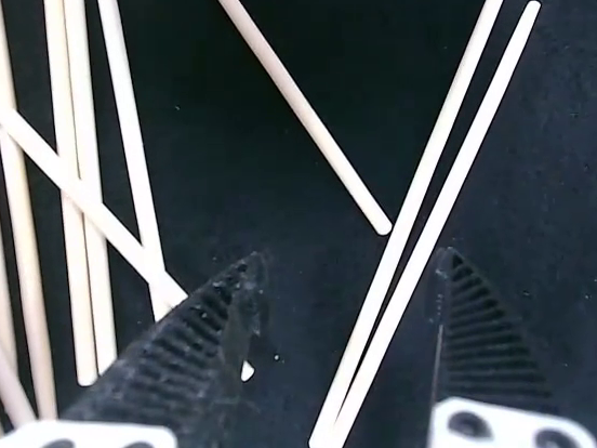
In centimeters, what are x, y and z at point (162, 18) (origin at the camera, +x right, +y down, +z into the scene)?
(-4.4, -6.6, 15.8)

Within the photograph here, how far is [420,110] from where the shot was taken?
171mm

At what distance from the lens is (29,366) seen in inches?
6.05

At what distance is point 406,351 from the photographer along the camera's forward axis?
17.3cm

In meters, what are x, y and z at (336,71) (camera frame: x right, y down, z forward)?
(0.013, -0.052, 0.167)

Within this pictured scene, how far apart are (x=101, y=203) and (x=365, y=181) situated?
0.283 feet

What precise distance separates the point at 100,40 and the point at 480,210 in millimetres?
140

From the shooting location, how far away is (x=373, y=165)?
170 mm

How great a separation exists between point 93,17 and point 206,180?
6.1 centimetres

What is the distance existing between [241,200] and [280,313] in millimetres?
40

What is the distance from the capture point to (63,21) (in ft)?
0.49

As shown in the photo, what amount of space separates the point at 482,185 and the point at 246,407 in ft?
0.37

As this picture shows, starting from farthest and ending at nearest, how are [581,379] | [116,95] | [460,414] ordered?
[581,379] → [116,95] → [460,414]

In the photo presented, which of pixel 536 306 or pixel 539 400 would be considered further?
pixel 536 306

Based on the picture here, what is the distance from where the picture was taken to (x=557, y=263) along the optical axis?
0.18m

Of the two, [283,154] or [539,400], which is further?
[283,154]

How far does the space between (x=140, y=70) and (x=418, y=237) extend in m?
0.11

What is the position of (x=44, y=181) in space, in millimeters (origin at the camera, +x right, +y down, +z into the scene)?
(-79, -13, 154)

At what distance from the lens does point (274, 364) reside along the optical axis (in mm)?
167

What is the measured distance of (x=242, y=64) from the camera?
0.16m

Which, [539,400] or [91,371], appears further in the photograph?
[91,371]

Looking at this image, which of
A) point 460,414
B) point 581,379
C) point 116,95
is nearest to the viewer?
point 460,414

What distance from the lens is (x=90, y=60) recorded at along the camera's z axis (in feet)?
0.51
